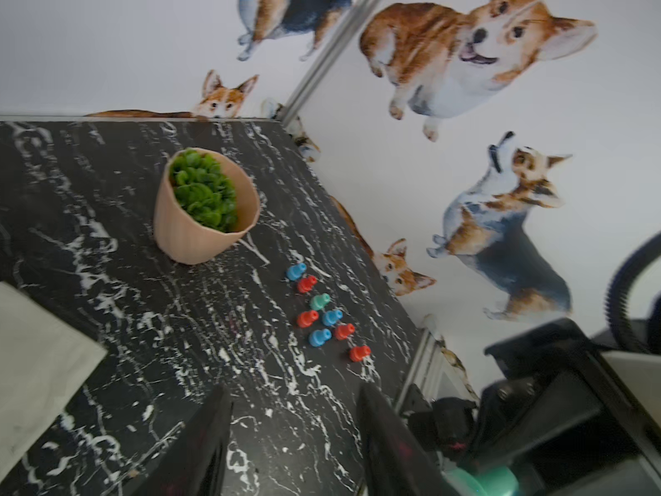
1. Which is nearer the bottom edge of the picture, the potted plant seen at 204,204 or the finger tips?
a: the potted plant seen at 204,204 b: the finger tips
b: the finger tips
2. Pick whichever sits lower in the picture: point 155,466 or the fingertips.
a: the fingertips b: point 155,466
b: point 155,466
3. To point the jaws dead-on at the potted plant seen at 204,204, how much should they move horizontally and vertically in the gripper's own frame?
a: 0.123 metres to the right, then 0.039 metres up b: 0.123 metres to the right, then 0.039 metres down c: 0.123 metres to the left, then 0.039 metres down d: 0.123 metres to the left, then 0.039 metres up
c: 0.123 metres to the left, then 0.039 metres down
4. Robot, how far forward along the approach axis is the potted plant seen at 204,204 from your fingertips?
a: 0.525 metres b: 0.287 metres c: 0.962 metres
b: 0.287 metres
